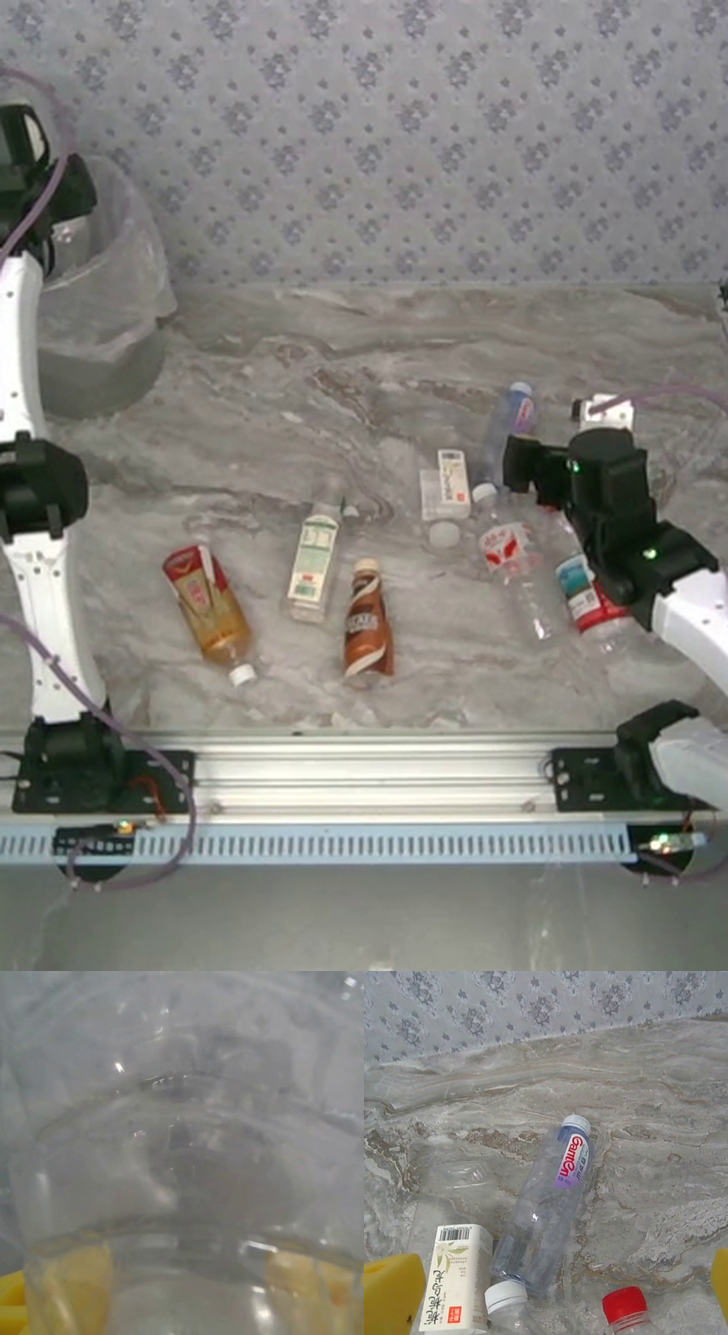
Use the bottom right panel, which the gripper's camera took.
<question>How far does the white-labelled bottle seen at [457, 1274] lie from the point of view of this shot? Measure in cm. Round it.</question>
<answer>23 cm</answer>
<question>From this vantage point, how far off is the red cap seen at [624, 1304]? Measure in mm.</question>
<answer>209 mm</answer>
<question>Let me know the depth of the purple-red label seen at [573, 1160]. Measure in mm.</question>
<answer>281 mm</answer>
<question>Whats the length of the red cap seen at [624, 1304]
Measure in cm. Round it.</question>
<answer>3 cm</answer>
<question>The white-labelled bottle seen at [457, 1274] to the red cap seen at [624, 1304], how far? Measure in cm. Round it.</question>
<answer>13 cm</answer>
